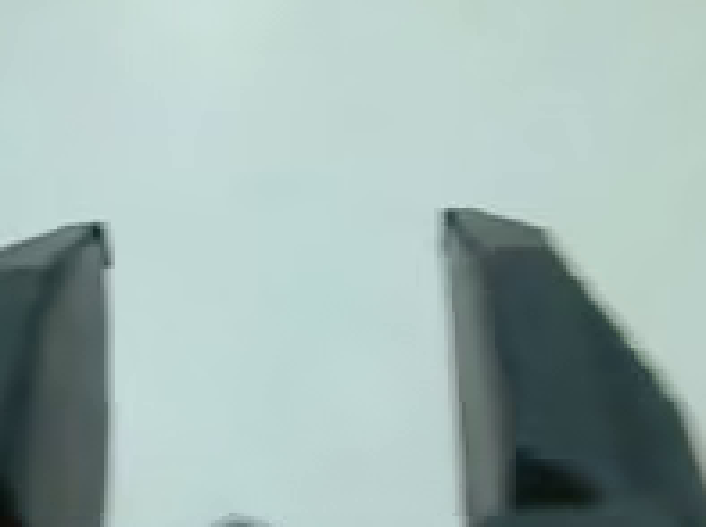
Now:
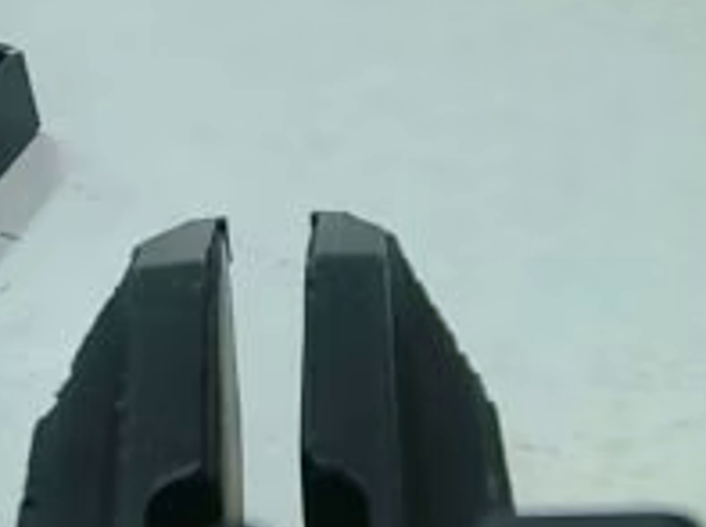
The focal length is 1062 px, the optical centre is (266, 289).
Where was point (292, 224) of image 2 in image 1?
out of view
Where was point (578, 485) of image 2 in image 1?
out of view
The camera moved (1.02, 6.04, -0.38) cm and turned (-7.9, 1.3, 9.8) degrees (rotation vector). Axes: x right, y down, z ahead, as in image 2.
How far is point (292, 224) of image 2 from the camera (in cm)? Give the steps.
Match in image 1: out of view, so can't triangulate
Depth ≈ 21.5 cm
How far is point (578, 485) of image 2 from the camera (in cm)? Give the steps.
Match in image 1: out of view, so can't triangulate
Depth ≈ 17.0 cm
